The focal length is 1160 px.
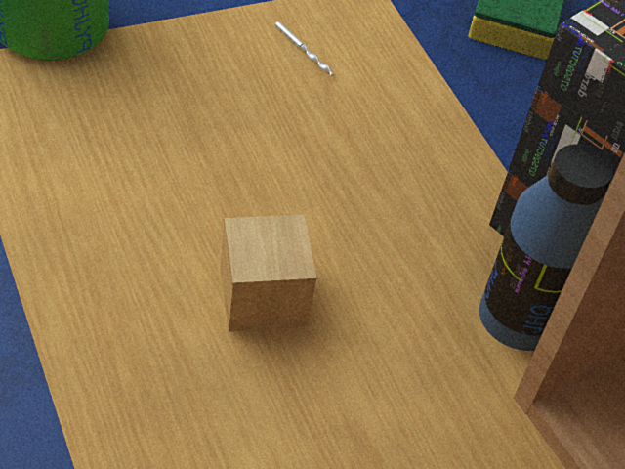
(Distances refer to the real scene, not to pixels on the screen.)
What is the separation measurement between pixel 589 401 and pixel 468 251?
124mm

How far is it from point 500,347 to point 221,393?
0.163m

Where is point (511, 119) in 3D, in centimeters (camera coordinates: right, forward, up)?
(13.5, 78.6, 7.8)

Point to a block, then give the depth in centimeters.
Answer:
(267,273), 61.9 centimeters

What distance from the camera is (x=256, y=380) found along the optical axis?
0.629 meters

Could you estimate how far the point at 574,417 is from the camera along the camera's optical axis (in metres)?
0.621

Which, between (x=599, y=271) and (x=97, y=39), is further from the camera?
(x=97, y=39)

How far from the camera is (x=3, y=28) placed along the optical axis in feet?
2.480

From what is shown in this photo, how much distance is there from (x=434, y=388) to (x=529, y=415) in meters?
0.054

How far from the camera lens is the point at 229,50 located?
0.798m

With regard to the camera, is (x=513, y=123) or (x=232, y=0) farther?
(x=232, y=0)

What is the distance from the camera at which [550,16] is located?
82.0 cm

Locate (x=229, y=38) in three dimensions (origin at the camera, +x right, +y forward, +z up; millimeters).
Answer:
(-58, 806, 137)

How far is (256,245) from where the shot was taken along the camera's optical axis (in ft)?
2.070

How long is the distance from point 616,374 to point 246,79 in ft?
1.028

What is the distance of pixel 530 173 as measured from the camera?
2.194ft

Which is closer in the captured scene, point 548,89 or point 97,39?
point 548,89

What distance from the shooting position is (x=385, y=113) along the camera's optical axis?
0.775 meters
